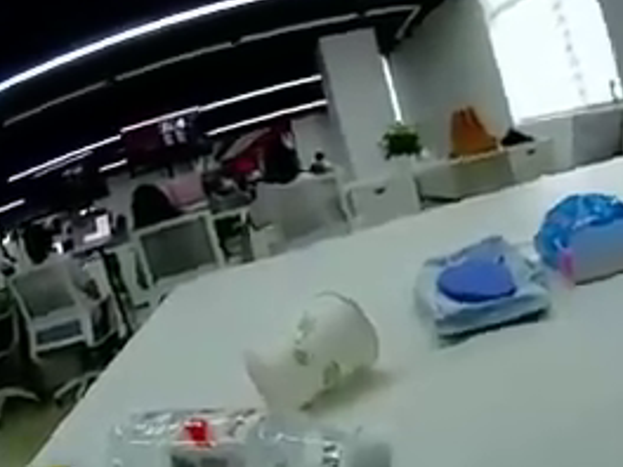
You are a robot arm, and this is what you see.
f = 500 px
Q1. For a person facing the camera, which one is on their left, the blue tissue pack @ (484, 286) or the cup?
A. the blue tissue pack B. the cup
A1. A

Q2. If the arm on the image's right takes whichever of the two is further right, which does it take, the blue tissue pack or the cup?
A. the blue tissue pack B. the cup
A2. A

